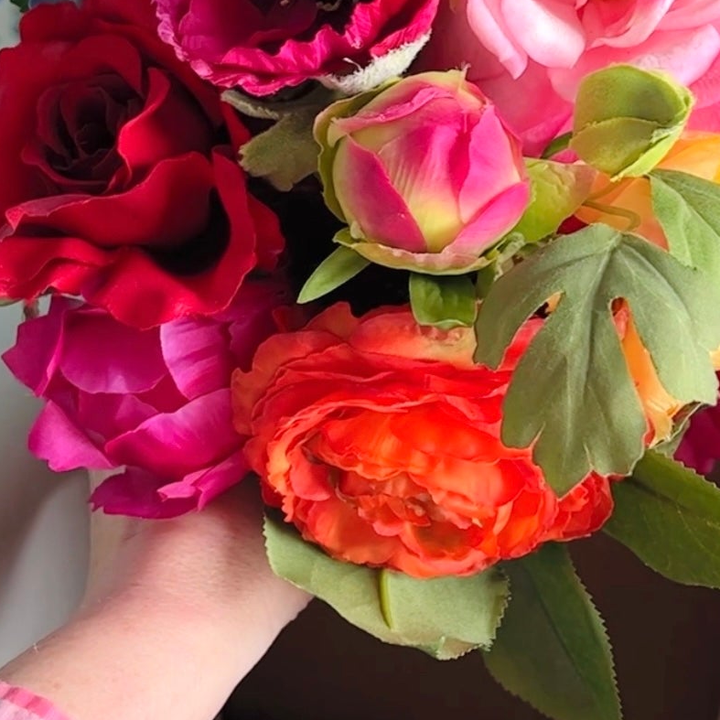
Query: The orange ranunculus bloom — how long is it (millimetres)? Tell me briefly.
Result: 92 mm end to end.
